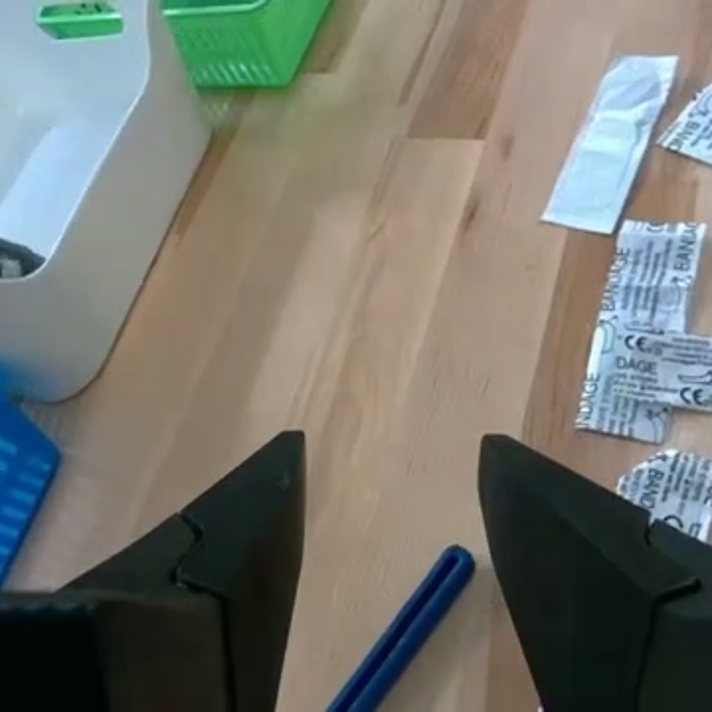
**am I lined up on the blue razor @ (x=396, y=627) to within 5 centimetres**
No.

